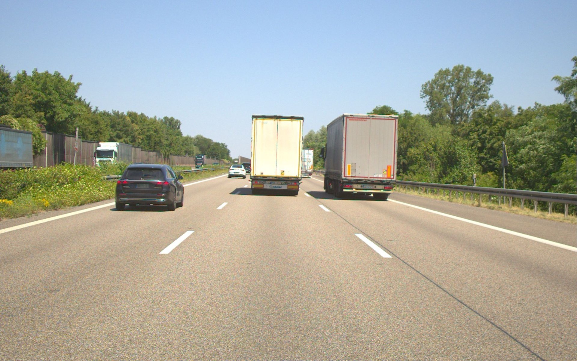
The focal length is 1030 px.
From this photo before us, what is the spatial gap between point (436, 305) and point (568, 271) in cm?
484

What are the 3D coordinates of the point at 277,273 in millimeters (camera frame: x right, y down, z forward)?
(-124, 1351, 14604)

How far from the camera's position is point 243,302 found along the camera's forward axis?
11492mm

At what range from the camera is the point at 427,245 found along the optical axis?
796 inches

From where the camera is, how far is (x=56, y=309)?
10858mm

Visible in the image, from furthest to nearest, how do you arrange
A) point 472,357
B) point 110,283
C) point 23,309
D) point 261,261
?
point 261,261 > point 110,283 > point 23,309 > point 472,357

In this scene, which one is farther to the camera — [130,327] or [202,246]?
[202,246]

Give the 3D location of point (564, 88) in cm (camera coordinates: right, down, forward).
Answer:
(1175, -371, 4351)

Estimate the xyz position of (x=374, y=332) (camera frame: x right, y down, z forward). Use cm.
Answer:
(81, 142, 950)

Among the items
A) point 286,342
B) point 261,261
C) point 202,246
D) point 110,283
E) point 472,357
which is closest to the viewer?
point 472,357

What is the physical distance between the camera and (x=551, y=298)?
481 inches

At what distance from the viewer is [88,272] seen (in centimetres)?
1435

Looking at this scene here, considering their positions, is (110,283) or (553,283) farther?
(553,283)

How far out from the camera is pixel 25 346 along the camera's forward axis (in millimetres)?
8501

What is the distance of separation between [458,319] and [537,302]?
5.86ft

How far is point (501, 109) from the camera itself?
7832 cm

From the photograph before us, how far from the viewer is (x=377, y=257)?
17467mm

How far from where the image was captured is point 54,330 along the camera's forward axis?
9406 mm

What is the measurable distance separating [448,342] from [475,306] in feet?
8.58

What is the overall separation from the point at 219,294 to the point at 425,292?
99.6 inches

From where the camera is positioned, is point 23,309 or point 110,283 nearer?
point 23,309

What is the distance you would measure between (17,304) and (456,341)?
4.80 m

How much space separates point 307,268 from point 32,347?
7.18 metres
